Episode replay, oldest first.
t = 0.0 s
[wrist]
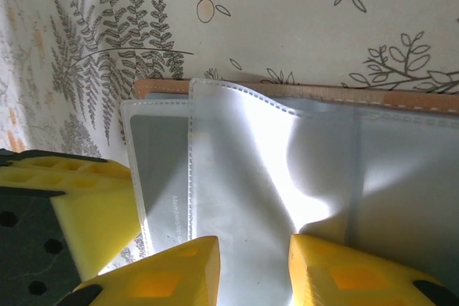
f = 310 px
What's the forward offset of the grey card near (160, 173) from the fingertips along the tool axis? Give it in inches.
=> 1.1 inches
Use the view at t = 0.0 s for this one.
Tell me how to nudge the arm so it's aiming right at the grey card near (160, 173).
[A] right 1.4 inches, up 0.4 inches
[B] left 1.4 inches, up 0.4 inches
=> B
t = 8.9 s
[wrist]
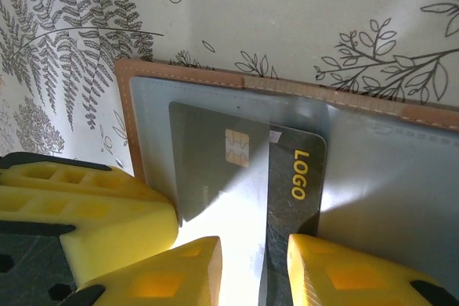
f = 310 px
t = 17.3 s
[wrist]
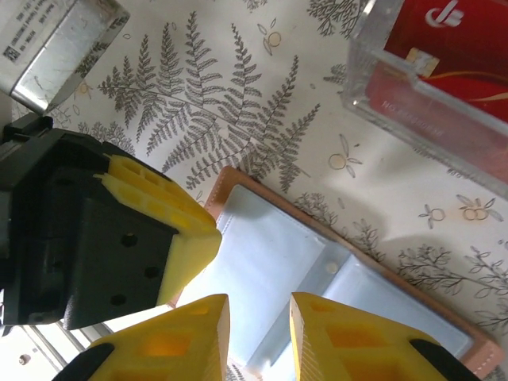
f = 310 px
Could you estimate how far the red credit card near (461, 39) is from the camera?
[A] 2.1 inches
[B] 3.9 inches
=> B
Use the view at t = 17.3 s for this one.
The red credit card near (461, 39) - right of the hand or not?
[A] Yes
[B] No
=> A
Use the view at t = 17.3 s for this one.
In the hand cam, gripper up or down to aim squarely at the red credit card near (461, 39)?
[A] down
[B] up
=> B
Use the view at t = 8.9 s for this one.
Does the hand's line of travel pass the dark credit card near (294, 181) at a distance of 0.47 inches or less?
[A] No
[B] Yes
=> A
